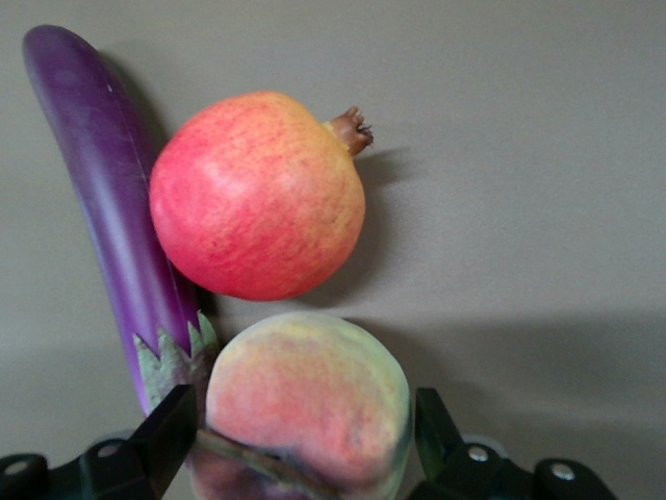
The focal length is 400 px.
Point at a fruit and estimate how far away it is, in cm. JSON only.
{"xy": [257, 198], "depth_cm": 13.0}
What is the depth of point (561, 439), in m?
0.161
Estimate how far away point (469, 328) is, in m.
0.173
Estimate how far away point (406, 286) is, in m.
0.181
